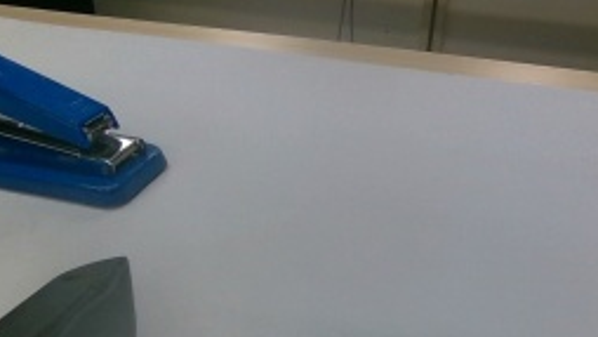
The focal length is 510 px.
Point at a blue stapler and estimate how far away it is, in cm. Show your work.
Pixel: (24, 137)
Opposite edges: (14, 189), (40, 76)
Size in pixels = √((40 − 14)² + (189 − 76)²) = 116 px
Actual size ≈ 5.8 cm
Depth = focal length × actual size ÷ size in pixels = 510 × 5.8 ÷ 116 = 25.5 cm
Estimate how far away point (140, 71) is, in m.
0.38
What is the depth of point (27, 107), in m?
0.24
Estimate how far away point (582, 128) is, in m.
0.31
